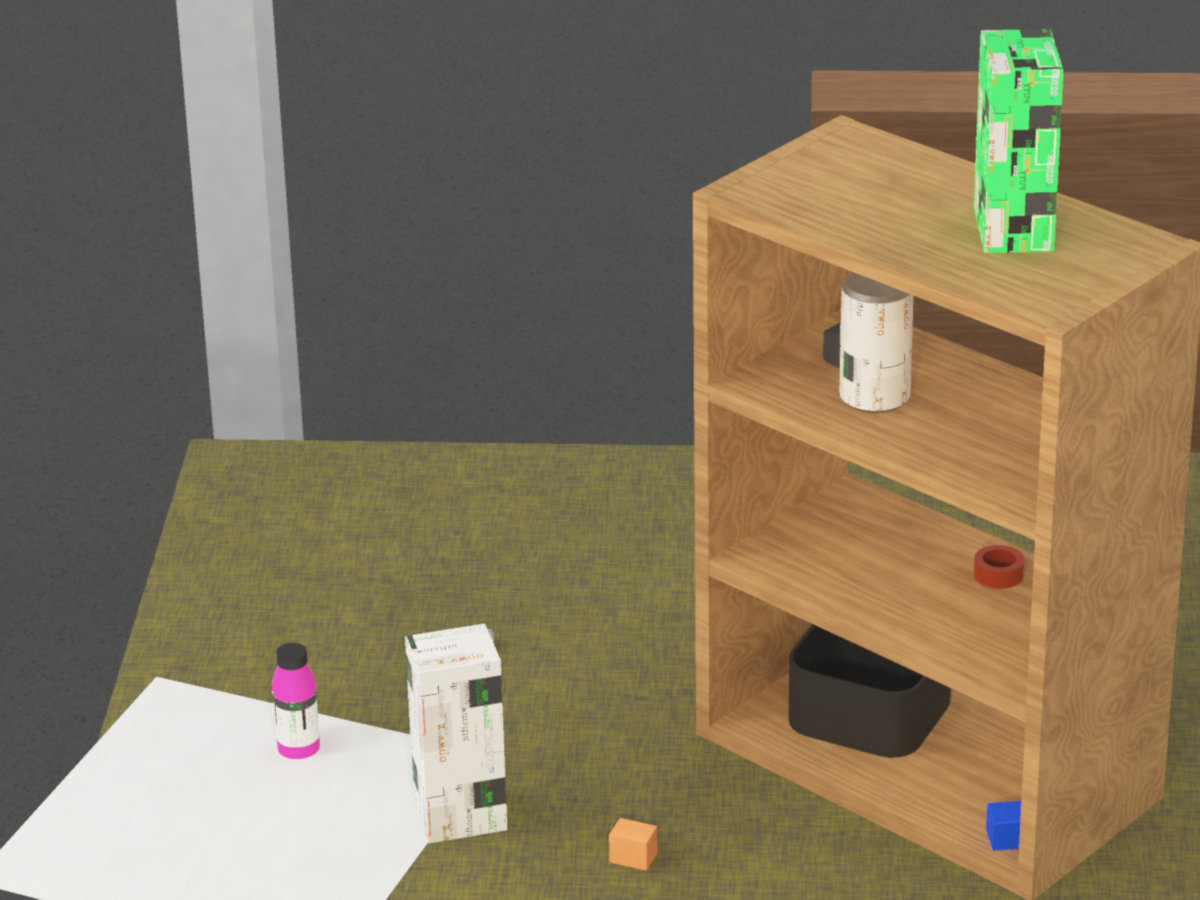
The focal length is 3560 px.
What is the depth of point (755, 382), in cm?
334.9
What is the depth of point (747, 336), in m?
3.368
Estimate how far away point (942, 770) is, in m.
3.476
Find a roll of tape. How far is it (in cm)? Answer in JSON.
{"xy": [999, 574], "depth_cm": 338.6}
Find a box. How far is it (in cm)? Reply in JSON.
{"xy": [1018, 140], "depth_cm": 308.8}
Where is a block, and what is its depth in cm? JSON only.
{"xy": [1003, 825], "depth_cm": 334.8}
